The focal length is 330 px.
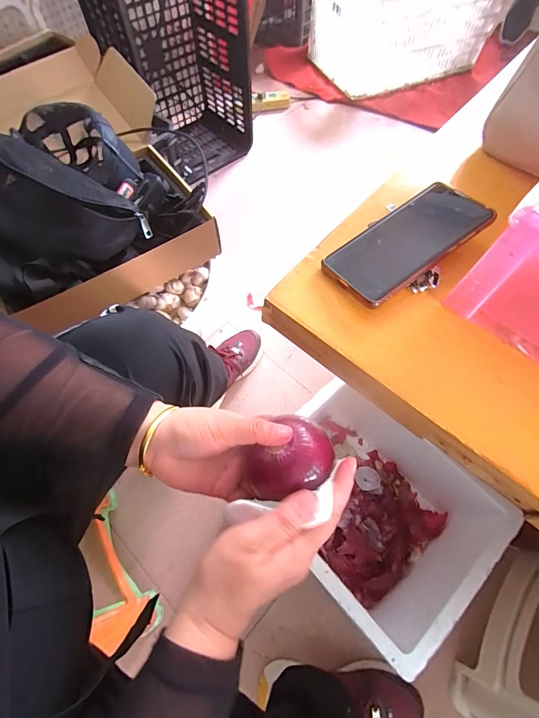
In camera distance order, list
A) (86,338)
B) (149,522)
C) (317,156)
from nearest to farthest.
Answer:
(86,338) < (149,522) < (317,156)

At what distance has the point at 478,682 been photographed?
0.54 meters

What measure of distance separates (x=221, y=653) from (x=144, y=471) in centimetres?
13.4

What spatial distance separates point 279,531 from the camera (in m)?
0.23

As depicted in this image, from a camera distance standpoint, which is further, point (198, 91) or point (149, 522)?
point (198, 91)

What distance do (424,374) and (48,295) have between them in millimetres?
502

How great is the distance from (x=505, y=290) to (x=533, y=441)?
124 mm

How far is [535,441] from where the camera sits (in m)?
0.27

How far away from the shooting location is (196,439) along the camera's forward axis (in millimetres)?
264

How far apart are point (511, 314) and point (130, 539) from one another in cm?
73.0

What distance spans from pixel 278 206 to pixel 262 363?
627 mm

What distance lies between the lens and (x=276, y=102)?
1228mm

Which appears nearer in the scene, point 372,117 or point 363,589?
point 363,589

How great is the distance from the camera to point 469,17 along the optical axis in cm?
118.3

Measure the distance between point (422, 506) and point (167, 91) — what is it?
1.36 meters

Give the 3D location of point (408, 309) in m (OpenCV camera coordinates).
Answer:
(0.132, -0.048, 0.324)

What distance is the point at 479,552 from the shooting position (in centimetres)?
48.7

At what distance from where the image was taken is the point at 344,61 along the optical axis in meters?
1.29

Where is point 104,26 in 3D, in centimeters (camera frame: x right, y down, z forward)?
(-39.6, -79.7, 77.7)

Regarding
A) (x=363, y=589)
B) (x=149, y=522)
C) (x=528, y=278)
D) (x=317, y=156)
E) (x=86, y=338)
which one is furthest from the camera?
(x=317, y=156)

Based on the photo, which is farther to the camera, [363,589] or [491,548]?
[363,589]

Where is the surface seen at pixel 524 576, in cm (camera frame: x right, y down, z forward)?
(42.3, 36.2, 57.7)

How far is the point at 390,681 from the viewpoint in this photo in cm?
54.9
